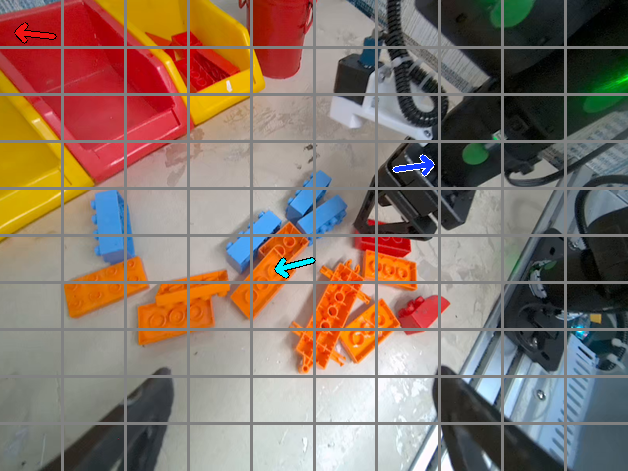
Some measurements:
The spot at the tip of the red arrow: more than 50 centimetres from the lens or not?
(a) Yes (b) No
(b) No
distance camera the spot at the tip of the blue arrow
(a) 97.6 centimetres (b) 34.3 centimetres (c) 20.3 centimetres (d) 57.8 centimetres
(c) 20.3 centimetres
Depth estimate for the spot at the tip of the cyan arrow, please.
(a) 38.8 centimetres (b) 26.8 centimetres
(b) 26.8 centimetres
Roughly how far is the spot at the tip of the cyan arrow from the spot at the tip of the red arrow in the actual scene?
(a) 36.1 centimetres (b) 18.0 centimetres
(a) 36.1 centimetres
